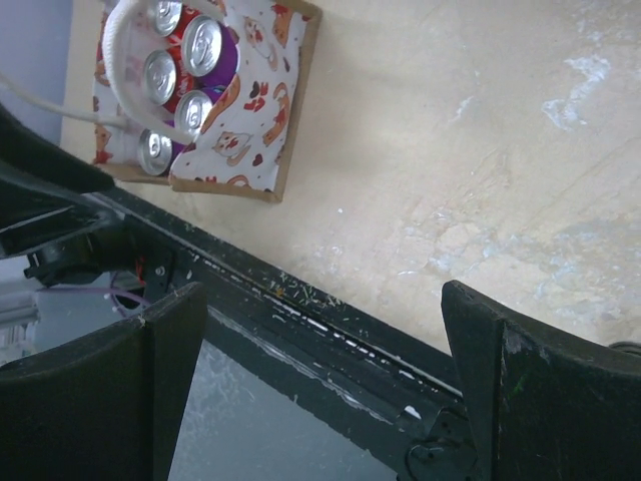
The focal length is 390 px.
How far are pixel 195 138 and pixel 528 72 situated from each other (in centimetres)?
29.1

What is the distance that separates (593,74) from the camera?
0.314 metres

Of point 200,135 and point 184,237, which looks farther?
point 184,237

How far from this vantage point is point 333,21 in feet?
1.376

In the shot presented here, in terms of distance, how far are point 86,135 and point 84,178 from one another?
39.4 centimetres

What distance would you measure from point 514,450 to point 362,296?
34.7 centimetres

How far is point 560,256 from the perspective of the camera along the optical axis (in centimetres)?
34.0

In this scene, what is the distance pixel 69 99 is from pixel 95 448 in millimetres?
781

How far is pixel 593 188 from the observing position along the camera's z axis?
1.058ft

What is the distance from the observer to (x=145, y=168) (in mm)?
417

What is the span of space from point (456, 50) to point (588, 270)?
0.228 m

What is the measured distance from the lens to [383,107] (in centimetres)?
40.3

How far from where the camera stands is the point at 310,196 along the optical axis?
0.457 meters

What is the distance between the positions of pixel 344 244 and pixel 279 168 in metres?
0.118

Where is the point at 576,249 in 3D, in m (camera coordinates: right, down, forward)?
(0.213, 0.003, 0.333)

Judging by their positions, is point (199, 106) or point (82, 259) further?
point (82, 259)

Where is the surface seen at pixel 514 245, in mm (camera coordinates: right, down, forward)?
(170, -1, 356)

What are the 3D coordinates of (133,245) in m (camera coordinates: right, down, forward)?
(-0.297, -0.001, 0.599)

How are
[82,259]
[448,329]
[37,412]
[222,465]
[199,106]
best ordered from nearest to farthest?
[37,412]
[448,329]
[199,106]
[82,259]
[222,465]

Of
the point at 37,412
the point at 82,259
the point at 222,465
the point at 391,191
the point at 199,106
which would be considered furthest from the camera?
the point at 222,465

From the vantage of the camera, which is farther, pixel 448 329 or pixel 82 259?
pixel 82 259

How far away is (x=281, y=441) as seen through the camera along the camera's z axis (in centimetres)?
51.0

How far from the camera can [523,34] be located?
1.098 ft
